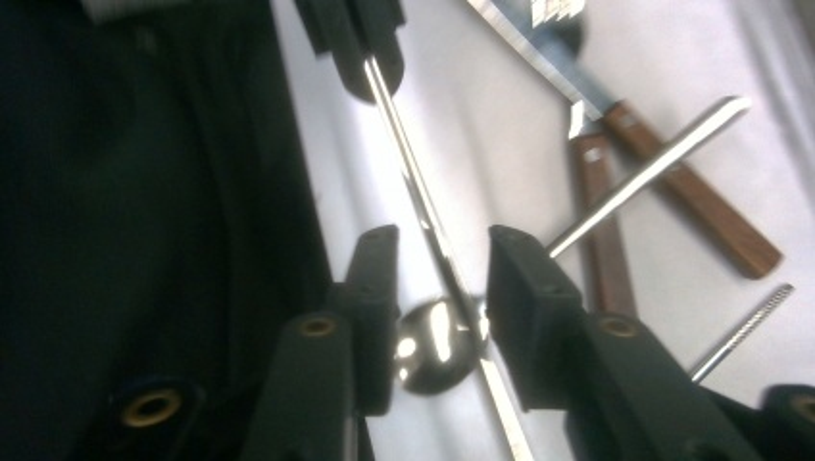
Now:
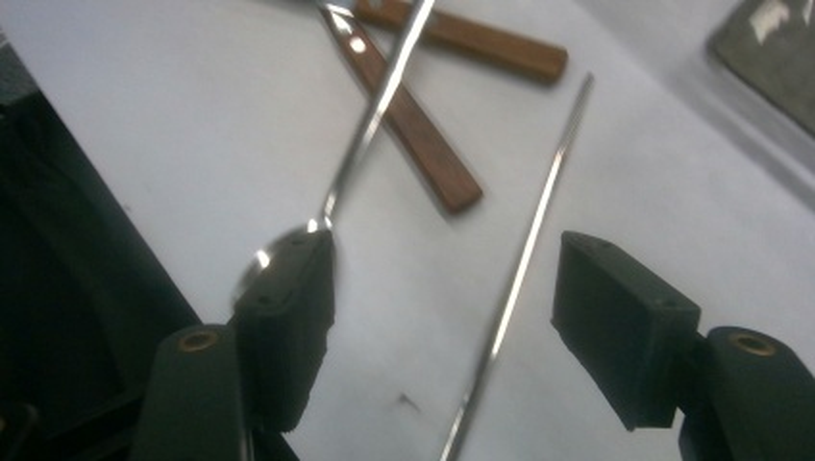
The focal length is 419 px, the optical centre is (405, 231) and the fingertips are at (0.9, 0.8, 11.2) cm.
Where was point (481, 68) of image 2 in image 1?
[691, 228]
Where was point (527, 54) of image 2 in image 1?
[747, 244]
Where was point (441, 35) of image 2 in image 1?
[675, 185]
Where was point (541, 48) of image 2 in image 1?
[761, 243]
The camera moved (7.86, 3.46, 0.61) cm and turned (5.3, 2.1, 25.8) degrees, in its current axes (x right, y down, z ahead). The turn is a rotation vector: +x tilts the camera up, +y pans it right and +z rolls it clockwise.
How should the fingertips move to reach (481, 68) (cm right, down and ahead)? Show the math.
Same point in image 1: (691, 228)
Lens distortion: small
Without the rotation = (691, 228) rotated by (-5.3, -2.1, -25.8) degrees = (647, 148)
Shift in x = 647 − 481 = 166 px
Pixels from centre = 647 − 405 = 242 px
Depth = (focal length × move right − pixels from centre × move ahead) ÷ shift = (419 × 7.86 − 242 × 0.61) ÷ 166 = (3293.34 − 147.62) ÷ 166 = 3145.72 ÷ 166 = 19.0 cm
Right of the camera = (x − centre x) × depth ÷ focal length = (481 − 405) × 19.0 ÷ 419 = 3.4 cm
Down from the camera = (y − centre y) × depth ÷ focal length = (68 − 231) × 19.0 ÷ 419 = -7.4 cm
Offset = (right, down, depth) − fingertips = (3.4, -7.4, 19.0) − (0.9, 0.8, 11.2) = (2.5, -8.2, 7.8) cm
Would closing now pinch that exact spot? no
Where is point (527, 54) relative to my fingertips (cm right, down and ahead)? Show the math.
Same point in image 1: (747, 244)
Lens distortion: small
Without the rotation = (747, 244) rotated by (-5.3, -2.1, -25.8) degrees = (701, 139)
Shift in x = 701 − 527 = 174 px
Pixels from centre = 701 − 405 = 296 px
Depth = (focal length × move right − pixels from centre × move ahead) ÷ shift = (419 × 7.86 − 296 × 0.61) ÷ 174 = (3293.34 − 180.56) ÷ 174 = 3112.78 ÷ 174 = 17.9 cm
Right of the camera = (x − centre x) × depth ÷ focal length = (527 − 405) × 17.9 ÷ 419 = 5.2 cm
Down from the camera = (y − centre y) × depth ÷ focal length = (54 − 231) × 17.9 ÷ 419 = -7.6 cm
Offset = (right, down, depth) − fingertips = (5.2, -7.6, 17.9) − (0.9, 0.8, 11.2) = (4.3, -8.4, 6.7) cm
Would closing now pinch that exact spot? no
